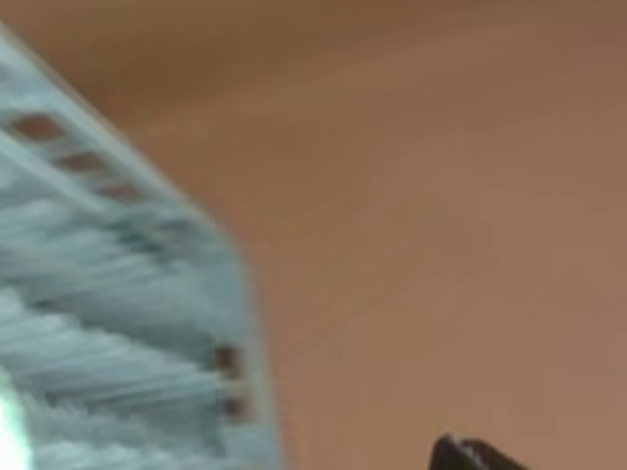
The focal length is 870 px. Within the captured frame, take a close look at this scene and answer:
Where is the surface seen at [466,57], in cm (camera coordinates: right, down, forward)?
(11.0, -13.3, 67.1)

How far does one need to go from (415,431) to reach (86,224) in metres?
0.287

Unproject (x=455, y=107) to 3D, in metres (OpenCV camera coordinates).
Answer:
(0.101, -0.095, 0.667)

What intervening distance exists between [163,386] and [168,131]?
0.220m

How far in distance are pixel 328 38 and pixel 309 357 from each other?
0.771ft

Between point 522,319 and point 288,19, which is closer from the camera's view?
point 288,19

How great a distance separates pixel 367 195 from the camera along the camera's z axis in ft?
2.195

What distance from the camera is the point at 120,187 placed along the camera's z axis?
1.656 ft

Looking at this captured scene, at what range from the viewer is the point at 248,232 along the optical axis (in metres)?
0.677

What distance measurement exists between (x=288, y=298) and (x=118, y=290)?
0.168 m

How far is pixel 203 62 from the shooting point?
24.30 inches

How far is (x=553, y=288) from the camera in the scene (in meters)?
0.644

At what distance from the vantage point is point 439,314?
652 millimetres

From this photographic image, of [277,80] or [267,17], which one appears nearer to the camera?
[267,17]

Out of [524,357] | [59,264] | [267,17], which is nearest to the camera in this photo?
[59,264]

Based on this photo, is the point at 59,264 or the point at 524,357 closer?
the point at 59,264

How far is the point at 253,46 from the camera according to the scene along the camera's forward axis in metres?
0.616

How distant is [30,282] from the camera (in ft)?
1.531

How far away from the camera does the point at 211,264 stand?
0.665m

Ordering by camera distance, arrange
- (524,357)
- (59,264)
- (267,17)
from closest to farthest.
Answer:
(59,264) → (267,17) → (524,357)

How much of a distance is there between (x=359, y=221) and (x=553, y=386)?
0.553 ft

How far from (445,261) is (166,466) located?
24.5 cm

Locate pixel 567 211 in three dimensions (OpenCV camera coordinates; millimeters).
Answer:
(170, -19, 649)
